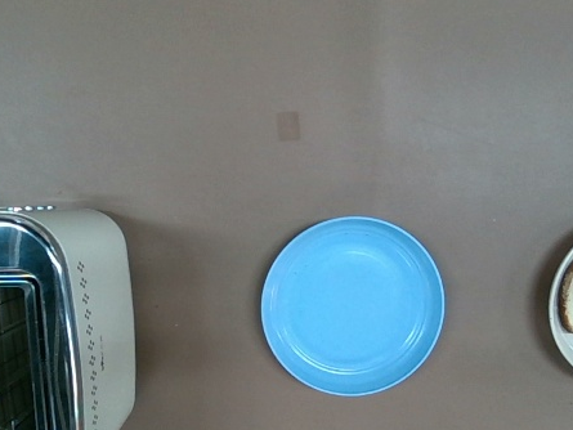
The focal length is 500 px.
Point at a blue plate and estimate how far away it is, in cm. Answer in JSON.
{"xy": [352, 304], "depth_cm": 55.3}
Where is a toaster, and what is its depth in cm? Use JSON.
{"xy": [98, 308], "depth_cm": 43.2}
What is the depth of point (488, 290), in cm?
56.1
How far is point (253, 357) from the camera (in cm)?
56.8
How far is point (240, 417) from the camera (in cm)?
57.8
